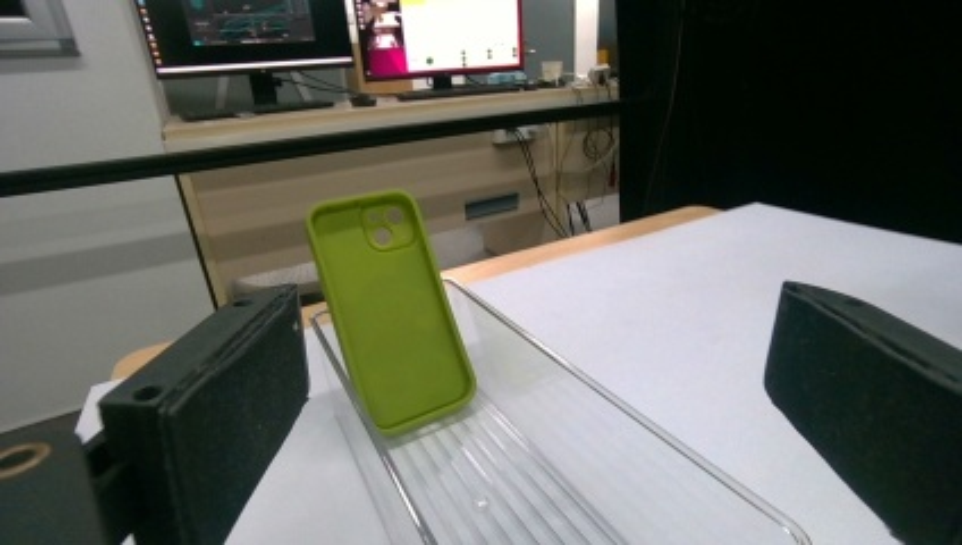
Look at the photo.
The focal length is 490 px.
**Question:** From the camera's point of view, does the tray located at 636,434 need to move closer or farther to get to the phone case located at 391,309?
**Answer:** Farther.

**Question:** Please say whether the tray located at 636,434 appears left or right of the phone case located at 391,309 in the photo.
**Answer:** Right.

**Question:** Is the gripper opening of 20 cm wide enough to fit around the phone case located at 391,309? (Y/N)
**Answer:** Y.

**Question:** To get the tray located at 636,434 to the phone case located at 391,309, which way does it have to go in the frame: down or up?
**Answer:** Up.

